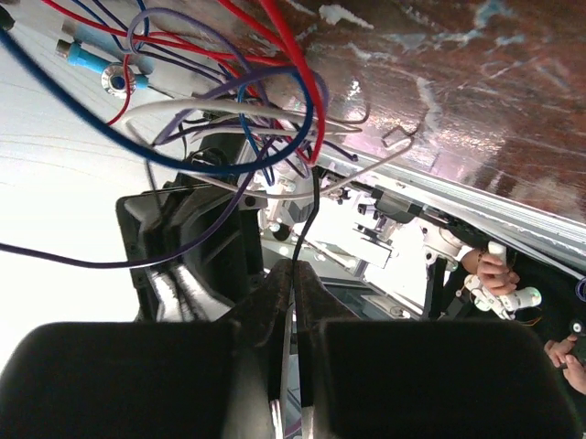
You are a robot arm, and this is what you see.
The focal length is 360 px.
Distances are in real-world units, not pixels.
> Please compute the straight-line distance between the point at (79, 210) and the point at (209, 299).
Around 72.9 centimetres, point to point.
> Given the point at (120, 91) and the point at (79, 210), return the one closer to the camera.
The point at (120, 91) is nearer the lens.
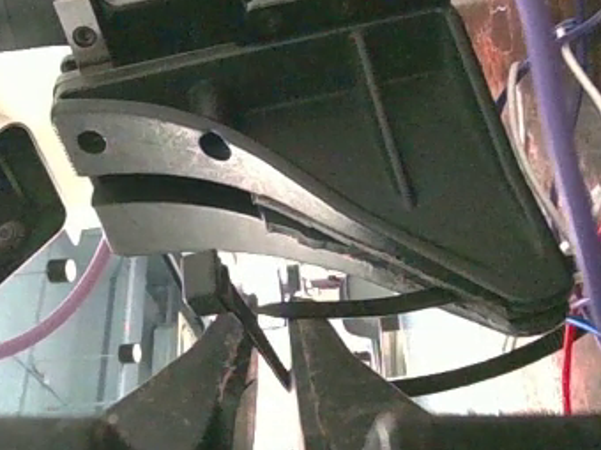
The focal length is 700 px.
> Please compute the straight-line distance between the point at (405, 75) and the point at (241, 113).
Around 4.0 centimetres, point to point.
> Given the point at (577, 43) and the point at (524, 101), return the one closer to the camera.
The point at (577, 43) is nearer the lens.
